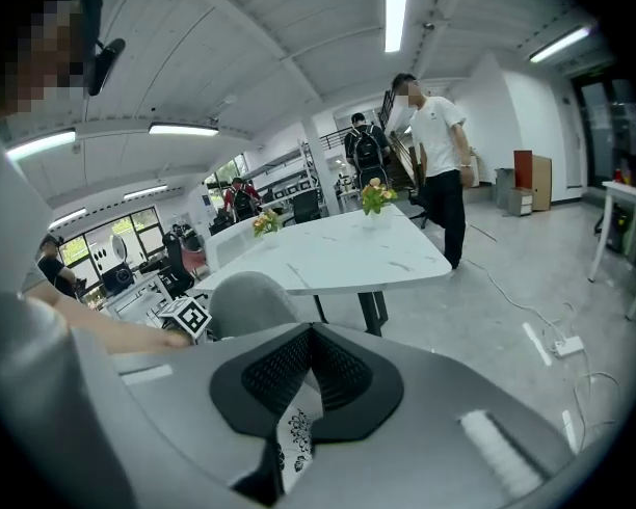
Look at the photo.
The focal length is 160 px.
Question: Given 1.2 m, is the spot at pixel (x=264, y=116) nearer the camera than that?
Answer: No

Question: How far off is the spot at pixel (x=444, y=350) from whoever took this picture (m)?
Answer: Its depth is about 0.655 m.

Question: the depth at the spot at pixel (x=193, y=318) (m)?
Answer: About 0.258 m.

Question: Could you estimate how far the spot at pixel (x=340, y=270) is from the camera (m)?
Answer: I'd say 0.312 m.

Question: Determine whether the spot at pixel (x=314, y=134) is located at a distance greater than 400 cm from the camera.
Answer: No

